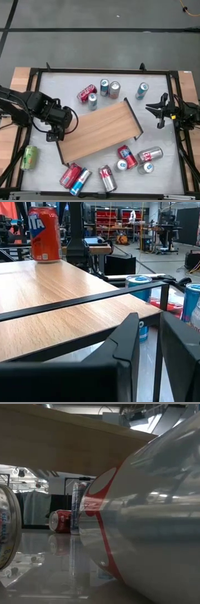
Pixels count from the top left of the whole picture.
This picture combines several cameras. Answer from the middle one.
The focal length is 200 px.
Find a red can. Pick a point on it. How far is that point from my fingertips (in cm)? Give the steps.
Where the fingertips would meet: pixel (148, 324), depth ≈ 10.9 cm
Red can: pixel (43, 233), depth ≈ 45.0 cm
Forward = object depth − fingertip depth = 45.0 − 10.9 = 34.1 cm
Right of the fingertips ≈ -20.4 cm
Down from the fingertips ≈ -14.8 cm
Total distance = √(forward² + right² + down²) = √(34.1² + (-20.4)² + (-14.8)²) = 42.4 cm
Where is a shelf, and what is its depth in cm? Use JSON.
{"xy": [25, 304], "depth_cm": 22.0}
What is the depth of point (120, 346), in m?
0.069
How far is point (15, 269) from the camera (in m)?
0.382
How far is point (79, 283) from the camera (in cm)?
30.0
